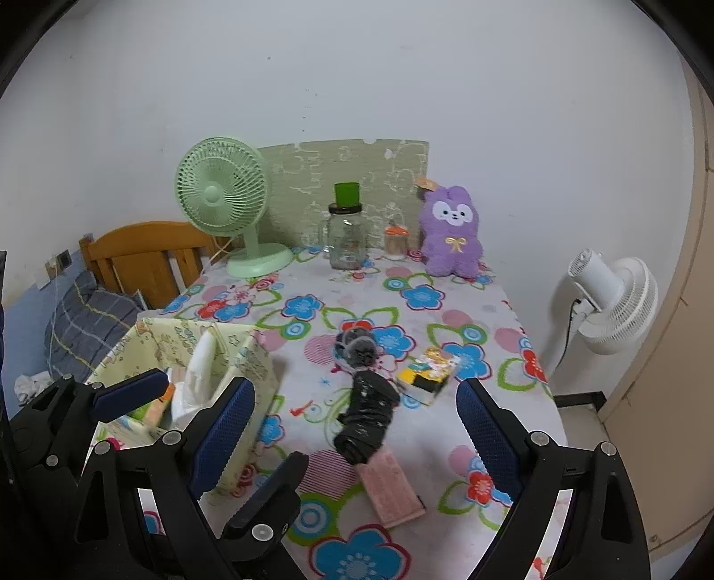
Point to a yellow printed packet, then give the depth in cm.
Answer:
(426, 373), 31.6 cm

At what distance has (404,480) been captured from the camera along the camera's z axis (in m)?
0.22

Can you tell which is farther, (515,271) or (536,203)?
(515,271)

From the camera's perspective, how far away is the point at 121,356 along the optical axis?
0.828 ft

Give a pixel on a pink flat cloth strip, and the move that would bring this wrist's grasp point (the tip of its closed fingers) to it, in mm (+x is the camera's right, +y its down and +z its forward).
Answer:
(393,486), offset (35, 132, 85)

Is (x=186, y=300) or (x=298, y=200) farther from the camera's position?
(x=298, y=200)

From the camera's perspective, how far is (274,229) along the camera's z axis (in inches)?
28.69

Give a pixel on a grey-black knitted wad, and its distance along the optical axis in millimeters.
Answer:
[357,350], 344 millimeters

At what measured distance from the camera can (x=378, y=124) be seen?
0.54 meters

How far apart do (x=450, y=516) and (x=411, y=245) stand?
623mm

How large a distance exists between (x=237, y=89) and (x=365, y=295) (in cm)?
64.0

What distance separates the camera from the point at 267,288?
553mm

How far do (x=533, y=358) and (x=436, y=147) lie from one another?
0.50 metres

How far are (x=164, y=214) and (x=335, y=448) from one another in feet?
3.00

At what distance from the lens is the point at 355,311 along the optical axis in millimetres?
473

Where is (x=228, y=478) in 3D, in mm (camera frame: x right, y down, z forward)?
(-116, 159, 197)

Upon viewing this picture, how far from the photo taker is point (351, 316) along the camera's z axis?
461 mm

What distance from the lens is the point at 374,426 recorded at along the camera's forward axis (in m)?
0.26

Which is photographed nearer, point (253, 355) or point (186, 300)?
point (253, 355)

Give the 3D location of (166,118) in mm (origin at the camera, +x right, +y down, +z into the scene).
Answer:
(-581, -578, 545)
